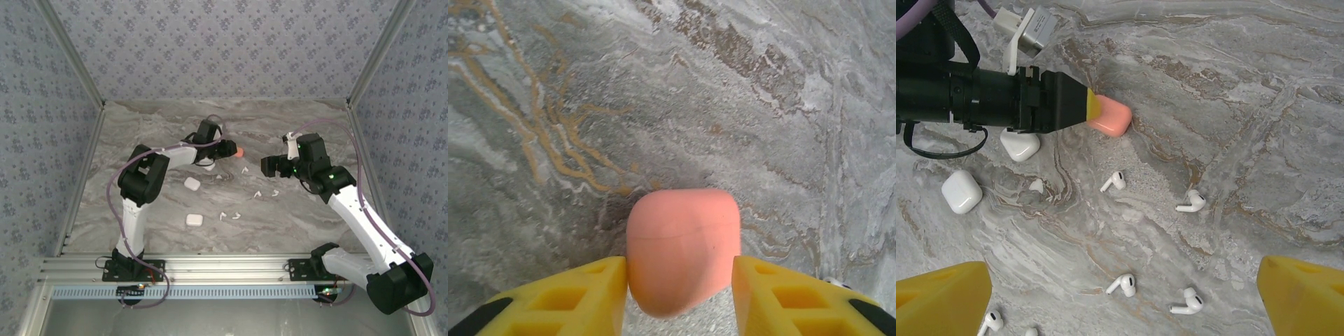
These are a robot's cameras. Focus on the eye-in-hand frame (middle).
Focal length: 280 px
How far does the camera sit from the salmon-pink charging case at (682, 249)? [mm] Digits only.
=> 97
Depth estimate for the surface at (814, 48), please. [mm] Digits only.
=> 227
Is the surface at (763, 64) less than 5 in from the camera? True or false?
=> False
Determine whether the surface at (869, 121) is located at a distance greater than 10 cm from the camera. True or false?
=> True
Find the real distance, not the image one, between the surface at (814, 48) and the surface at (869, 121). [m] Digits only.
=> 0.126
